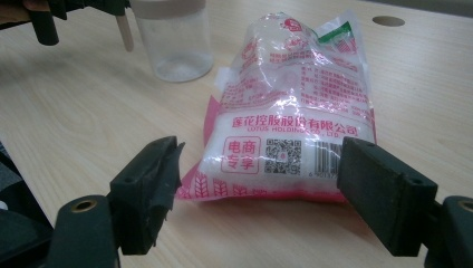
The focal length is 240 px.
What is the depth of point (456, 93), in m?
0.260
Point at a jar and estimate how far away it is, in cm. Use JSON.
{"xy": [175, 38], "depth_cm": 25.9}
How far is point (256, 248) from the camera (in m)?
0.155
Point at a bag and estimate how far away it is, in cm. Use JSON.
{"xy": [290, 105], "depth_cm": 16.5}
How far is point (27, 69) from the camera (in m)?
0.355
